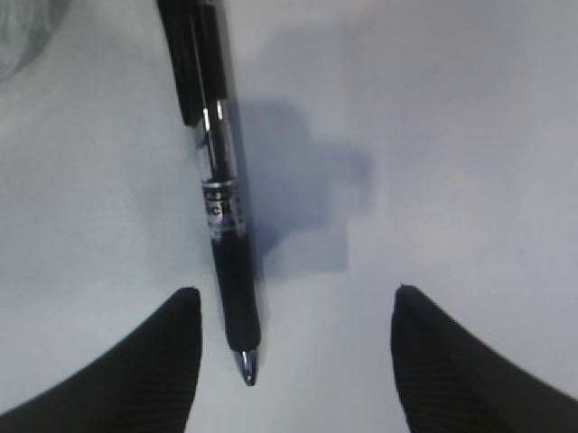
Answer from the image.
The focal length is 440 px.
The distance between the lens and the point at [316, 106] is 14 centimetres.
The estimated depth of the point at [533, 323] from the camera is 16 centimetres.
The segment joining the black pen at [221, 207] and the point at [409, 391] has a length of 7 centimetres.
The black pen at [221, 207] sits 13 centimetres from the camera.
In the comparison between the point at [513, 128] and the point at [409, 391], the closer to the camera is the point at [409, 391].
